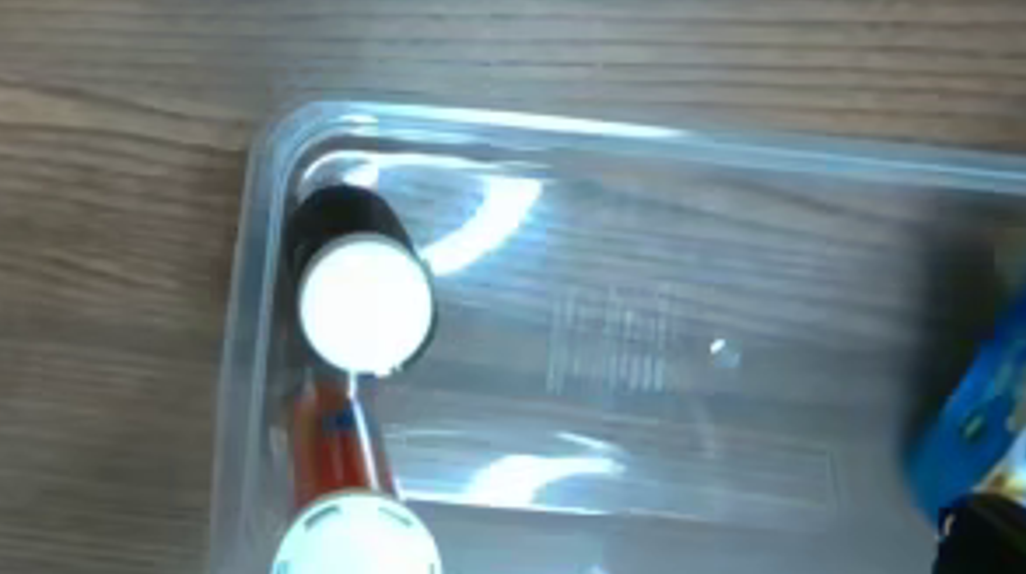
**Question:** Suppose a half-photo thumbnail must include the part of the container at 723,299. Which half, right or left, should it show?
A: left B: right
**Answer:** B: right

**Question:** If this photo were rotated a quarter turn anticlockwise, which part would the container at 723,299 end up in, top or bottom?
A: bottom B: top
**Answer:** B: top

